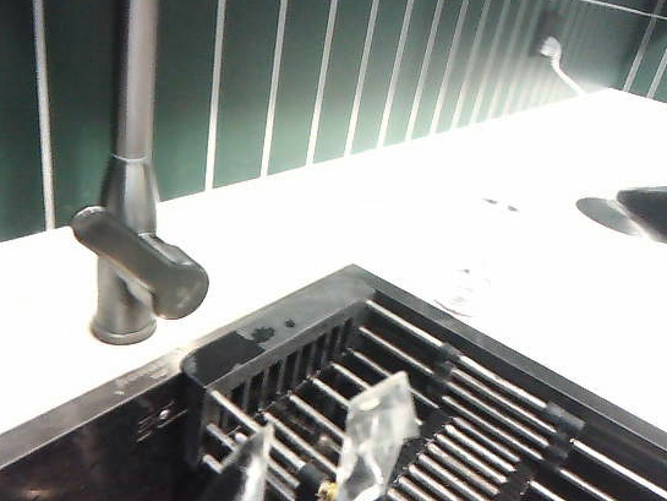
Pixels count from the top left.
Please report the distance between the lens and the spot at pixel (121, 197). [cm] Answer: That's 37.5 cm.
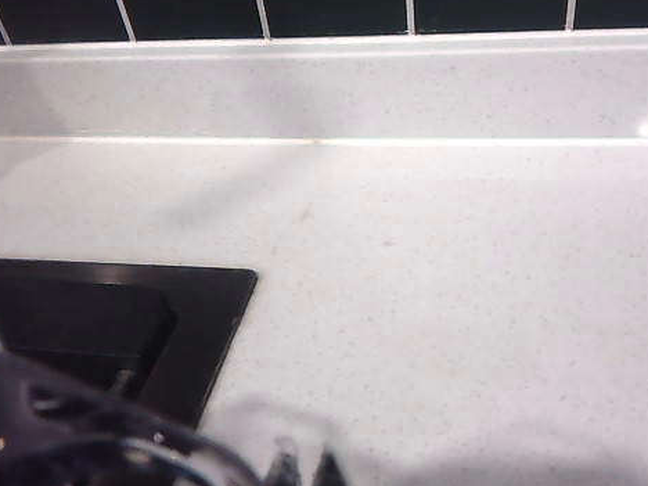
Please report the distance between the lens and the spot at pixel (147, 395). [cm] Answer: That's 23.2 cm.
